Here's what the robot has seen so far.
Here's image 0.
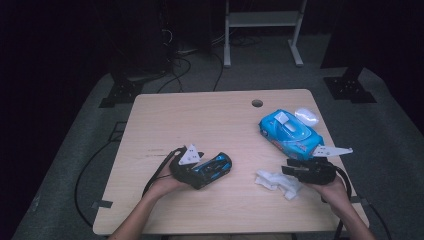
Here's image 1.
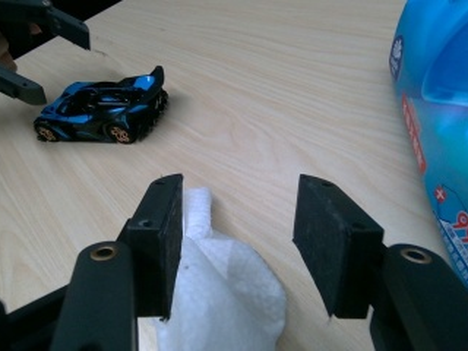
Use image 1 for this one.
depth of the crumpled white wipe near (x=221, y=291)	14.0 centimeters
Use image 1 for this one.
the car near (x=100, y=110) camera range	27.1 centimeters
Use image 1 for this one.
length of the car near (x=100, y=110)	12.8 centimeters
